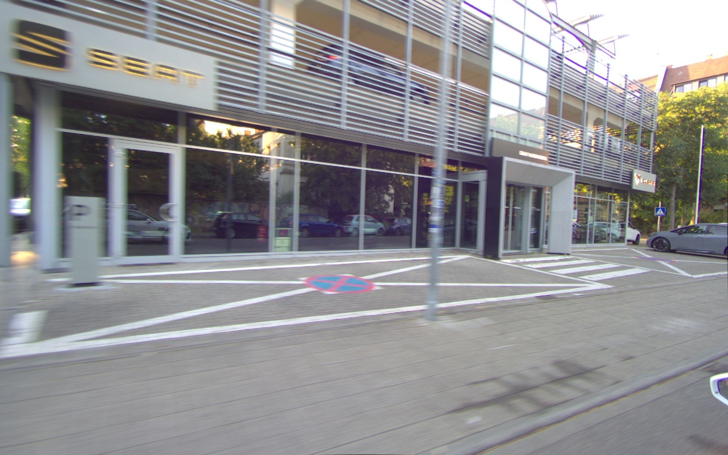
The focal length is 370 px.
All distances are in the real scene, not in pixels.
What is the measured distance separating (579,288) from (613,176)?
45.8ft

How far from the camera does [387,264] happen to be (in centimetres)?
936

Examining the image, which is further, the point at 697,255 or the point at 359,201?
the point at 697,255

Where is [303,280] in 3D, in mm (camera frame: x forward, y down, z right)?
(7221, 922, -1228)

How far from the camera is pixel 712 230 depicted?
677 inches

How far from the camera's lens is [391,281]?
7.58 metres

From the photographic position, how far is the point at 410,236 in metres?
12.1

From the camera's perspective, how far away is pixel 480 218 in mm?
12590

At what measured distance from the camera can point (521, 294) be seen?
24.0 ft

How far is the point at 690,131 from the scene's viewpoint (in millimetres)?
24343

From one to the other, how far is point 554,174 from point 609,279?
5511 millimetres

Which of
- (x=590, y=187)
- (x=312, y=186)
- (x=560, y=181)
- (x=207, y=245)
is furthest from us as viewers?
(x=312, y=186)

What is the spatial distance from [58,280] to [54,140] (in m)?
2.61

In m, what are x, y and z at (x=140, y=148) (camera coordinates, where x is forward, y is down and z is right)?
(7.56, -1.60, -4.59)

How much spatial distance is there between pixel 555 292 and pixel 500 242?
218 inches

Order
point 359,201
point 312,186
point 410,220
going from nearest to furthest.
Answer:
1. point 359,201
2. point 410,220
3. point 312,186

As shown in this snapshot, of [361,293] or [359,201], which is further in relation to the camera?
[359,201]

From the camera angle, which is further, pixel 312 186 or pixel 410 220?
pixel 312 186

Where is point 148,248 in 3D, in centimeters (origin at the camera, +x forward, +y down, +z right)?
(783, 38, -458)

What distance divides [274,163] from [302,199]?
50.8 feet

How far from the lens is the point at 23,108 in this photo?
11.3 meters

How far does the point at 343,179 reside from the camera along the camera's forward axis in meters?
29.1

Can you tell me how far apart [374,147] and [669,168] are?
74.0 feet
